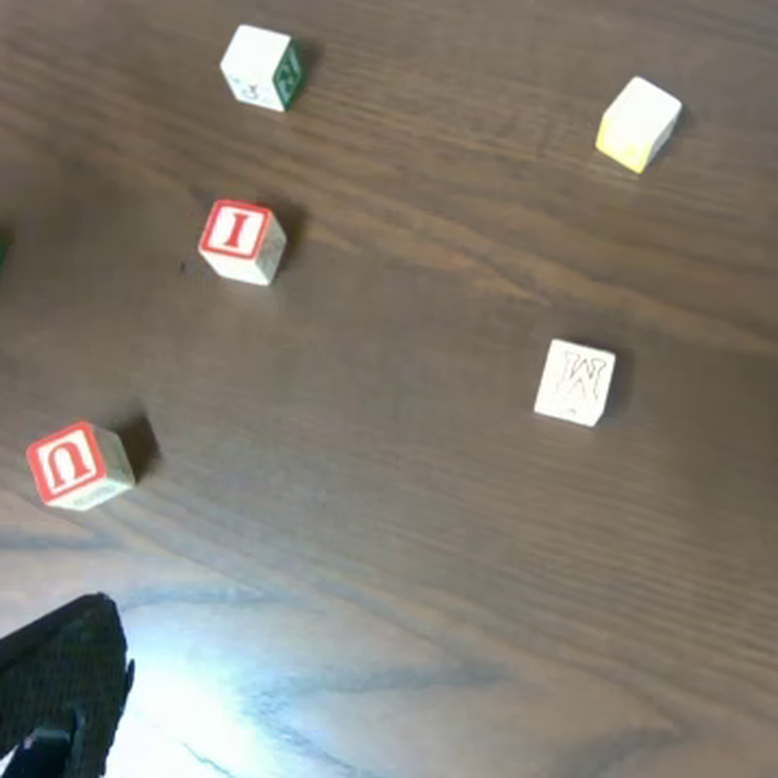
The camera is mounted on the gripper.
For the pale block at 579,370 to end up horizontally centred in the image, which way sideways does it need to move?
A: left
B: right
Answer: A
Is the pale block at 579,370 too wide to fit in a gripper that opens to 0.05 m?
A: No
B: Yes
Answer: A
